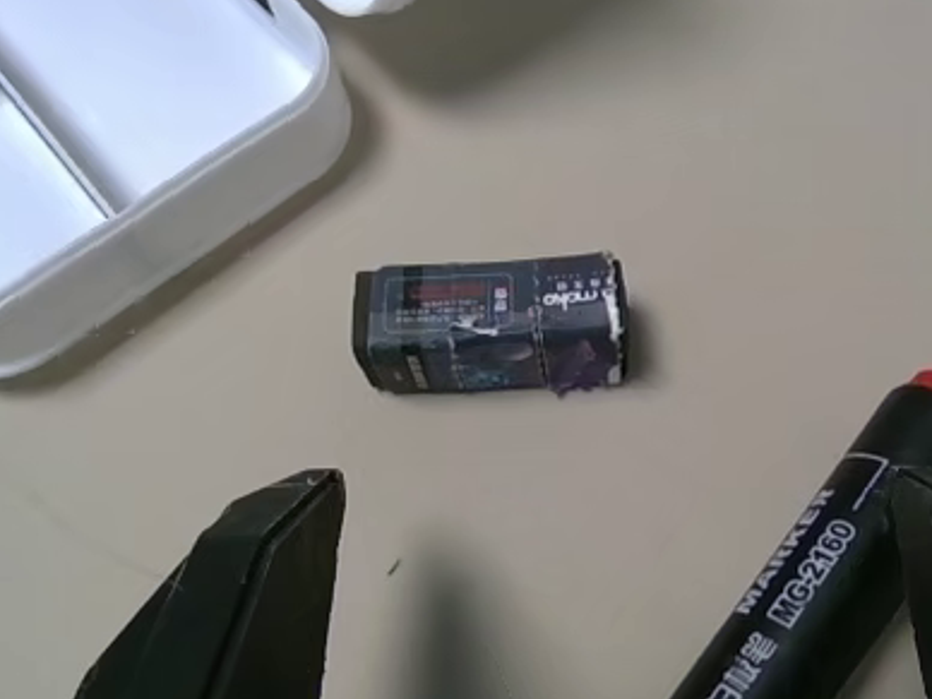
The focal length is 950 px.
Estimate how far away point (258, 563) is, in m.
0.094
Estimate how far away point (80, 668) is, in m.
0.138
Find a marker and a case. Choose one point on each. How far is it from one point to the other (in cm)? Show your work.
Marker: pixel (822, 604), depth ≈ 12.6 cm
Case: pixel (58, 87), depth ≈ 17.4 cm
Offset across the image ≈ 15.4 cm
Depth offset = 17.4 - 12.6 = 4.8 cm
Total distance = sqrt(offset across the image^2 + depth offset^2) = sqrt(15.4^2 + 4.8^2) = 16.1 cm
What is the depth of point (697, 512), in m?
0.144
